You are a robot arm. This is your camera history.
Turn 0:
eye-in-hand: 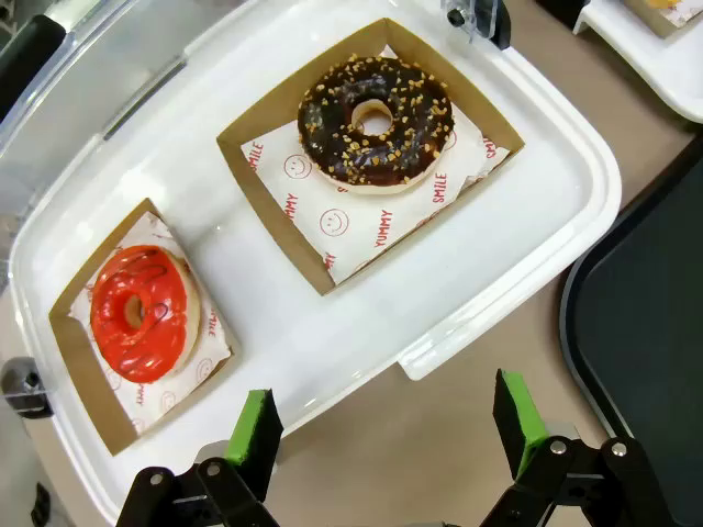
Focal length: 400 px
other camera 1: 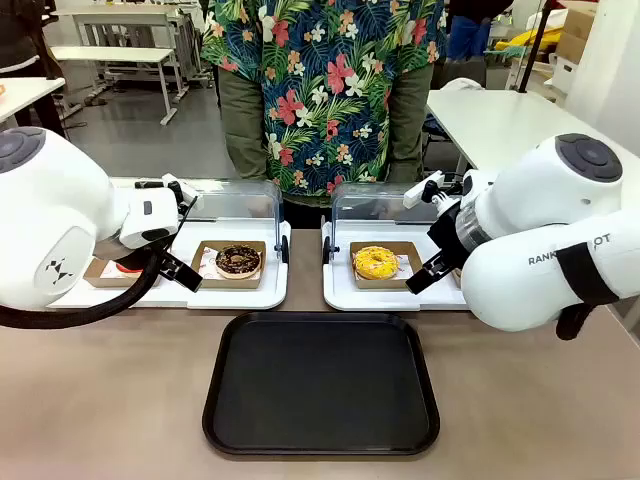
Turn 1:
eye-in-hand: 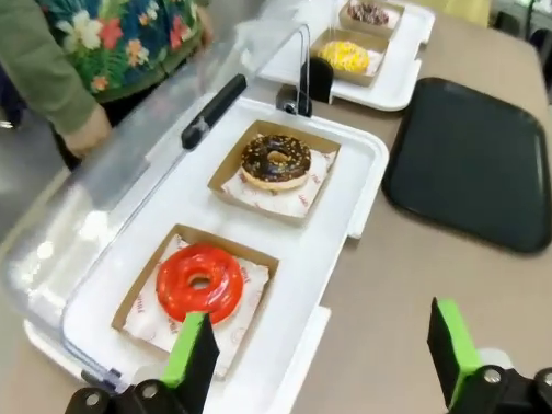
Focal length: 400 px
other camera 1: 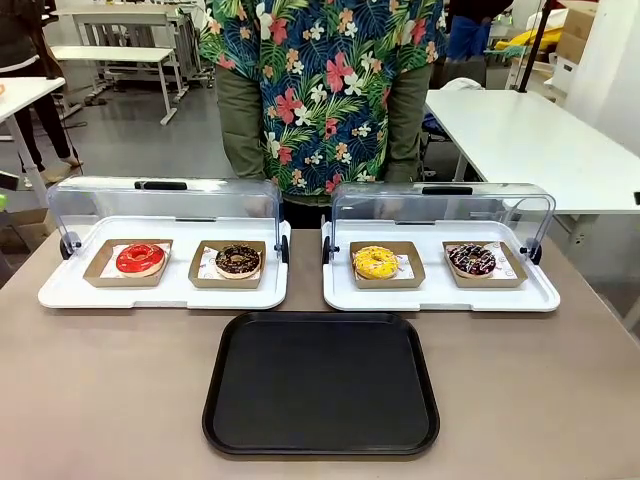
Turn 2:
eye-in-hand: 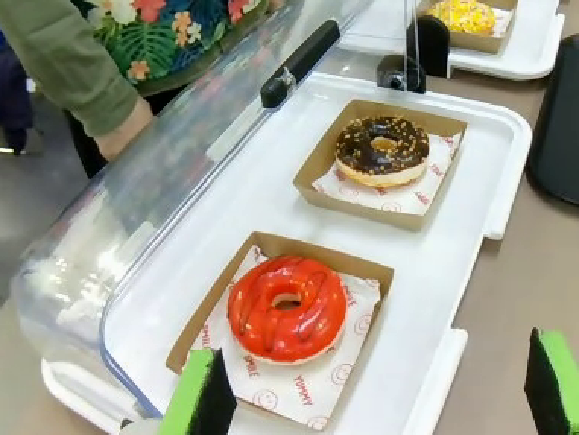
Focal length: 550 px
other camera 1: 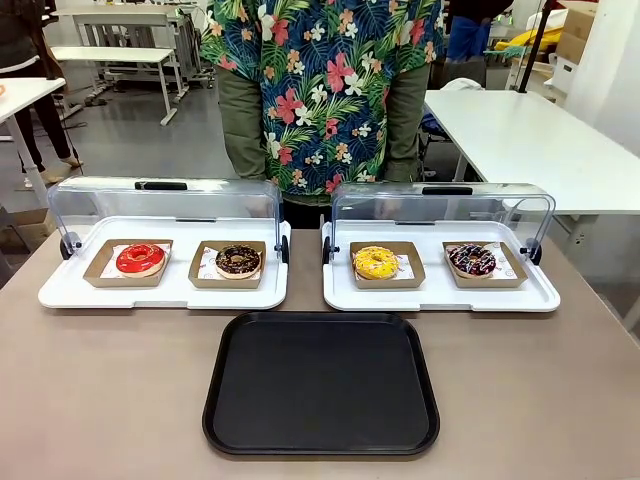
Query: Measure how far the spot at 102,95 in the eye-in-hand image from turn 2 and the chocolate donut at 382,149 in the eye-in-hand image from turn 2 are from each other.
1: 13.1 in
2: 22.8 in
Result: 1: 13.1 in
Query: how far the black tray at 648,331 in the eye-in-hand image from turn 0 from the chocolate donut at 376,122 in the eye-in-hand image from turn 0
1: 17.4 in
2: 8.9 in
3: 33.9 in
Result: 2: 8.9 in
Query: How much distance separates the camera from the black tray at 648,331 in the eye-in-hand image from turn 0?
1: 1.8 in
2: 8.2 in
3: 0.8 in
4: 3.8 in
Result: 2: 8.2 in
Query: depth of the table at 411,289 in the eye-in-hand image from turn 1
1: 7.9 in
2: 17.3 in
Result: 2: 17.3 in
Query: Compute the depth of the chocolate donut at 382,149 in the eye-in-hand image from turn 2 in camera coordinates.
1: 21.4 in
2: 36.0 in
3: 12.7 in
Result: 1: 21.4 in
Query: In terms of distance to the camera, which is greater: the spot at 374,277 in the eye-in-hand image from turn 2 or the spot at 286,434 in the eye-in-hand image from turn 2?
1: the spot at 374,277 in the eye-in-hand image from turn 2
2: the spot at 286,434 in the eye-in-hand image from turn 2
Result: 1: the spot at 374,277 in the eye-in-hand image from turn 2
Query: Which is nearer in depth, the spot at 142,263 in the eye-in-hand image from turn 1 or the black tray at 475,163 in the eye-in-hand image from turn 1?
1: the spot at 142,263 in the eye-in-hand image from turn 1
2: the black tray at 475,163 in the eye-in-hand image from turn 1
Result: 1: the spot at 142,263 in the eye-in-hand image from turn 1
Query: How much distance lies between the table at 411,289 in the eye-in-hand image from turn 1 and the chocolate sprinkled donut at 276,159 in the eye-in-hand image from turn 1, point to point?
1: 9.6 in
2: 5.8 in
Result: 1: 9.6 in
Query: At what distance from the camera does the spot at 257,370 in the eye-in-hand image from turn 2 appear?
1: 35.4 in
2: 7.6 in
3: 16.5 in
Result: 3: 16.5 in
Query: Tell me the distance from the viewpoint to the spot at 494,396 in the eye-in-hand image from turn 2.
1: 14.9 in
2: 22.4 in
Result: 1: 14.9 in
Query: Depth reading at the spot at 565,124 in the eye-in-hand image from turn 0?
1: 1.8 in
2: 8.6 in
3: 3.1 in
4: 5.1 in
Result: 2: 8.6 in
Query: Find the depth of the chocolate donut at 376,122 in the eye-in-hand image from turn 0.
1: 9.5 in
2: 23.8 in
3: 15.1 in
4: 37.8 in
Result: 1: 9.5 in
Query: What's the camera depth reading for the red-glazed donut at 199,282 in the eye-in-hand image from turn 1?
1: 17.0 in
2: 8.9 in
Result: 1: 17.0 in
